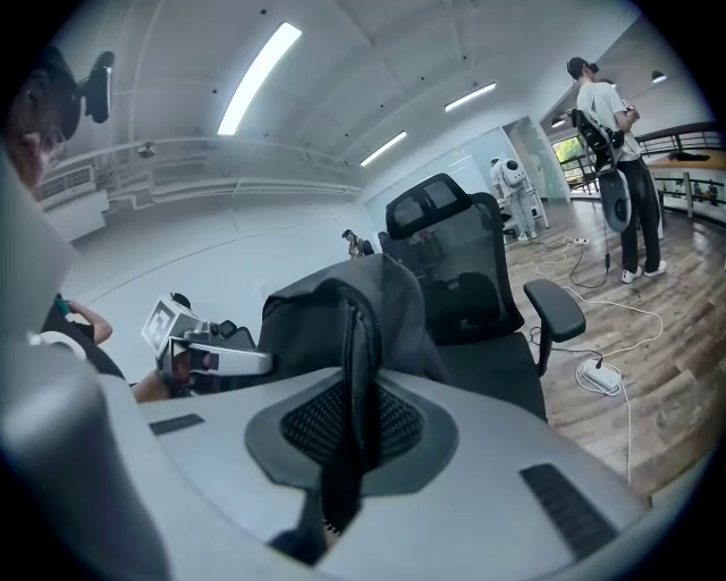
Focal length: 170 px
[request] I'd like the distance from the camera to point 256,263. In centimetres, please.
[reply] 234.2 cm
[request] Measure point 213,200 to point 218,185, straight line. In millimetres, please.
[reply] 433 mm
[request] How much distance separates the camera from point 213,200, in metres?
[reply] 1.973 m
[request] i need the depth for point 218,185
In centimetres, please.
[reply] 170.4 cm
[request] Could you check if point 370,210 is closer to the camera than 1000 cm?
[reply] Yes
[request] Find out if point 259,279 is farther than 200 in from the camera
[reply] No
